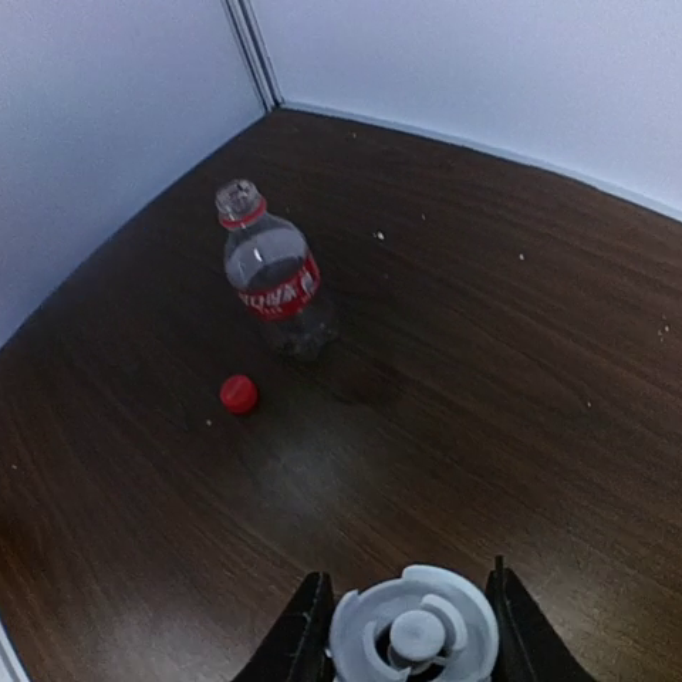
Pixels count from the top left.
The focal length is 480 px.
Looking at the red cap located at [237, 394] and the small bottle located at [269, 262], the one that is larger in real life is the small bottle.
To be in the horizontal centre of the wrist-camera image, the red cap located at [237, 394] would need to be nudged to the right.
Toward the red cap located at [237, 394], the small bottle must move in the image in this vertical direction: down.
